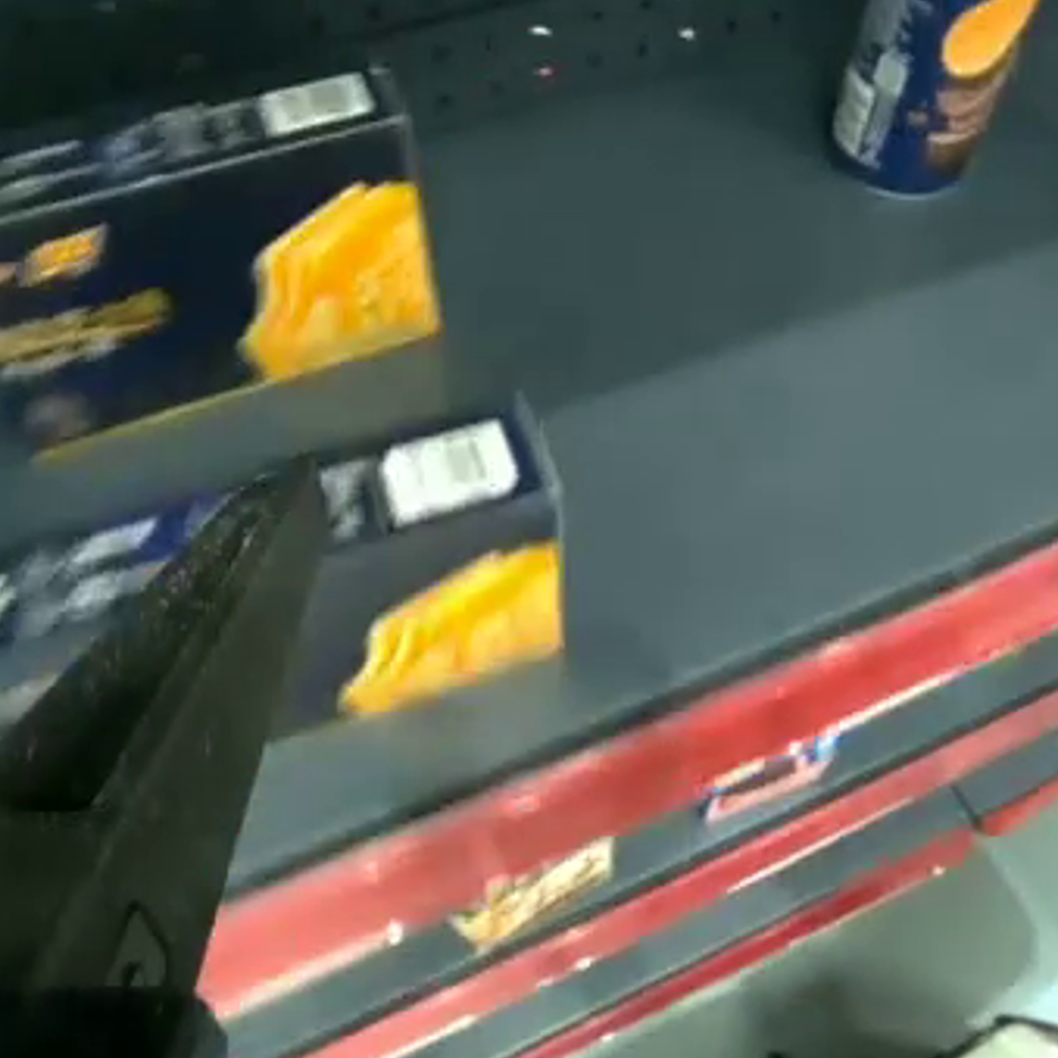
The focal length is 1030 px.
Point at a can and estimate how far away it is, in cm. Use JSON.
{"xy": [940, 32], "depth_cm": 38.4}
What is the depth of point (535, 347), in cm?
39.9
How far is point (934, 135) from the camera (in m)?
0.426
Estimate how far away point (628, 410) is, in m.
0.388
